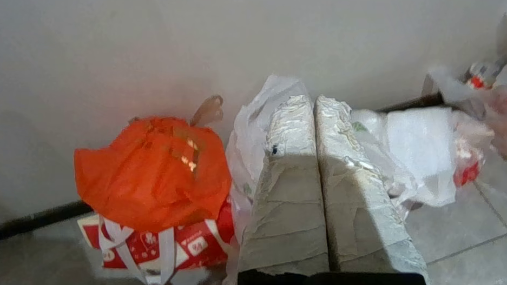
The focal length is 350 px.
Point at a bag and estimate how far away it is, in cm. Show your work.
Location: (153, 180)
Endpoints: (78, 191), (224, 155)
Apparent span = √((224 − 78)² + (191 − 155)²) = 150 px
Real span ≈ 23.1 cm
Depth = focal length × real span ÷ apparent span = 350 × 23.1 ÷ 150 = 53.9 cm
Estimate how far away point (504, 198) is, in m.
0.80
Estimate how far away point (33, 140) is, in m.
0.63
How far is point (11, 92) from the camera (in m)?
0.54
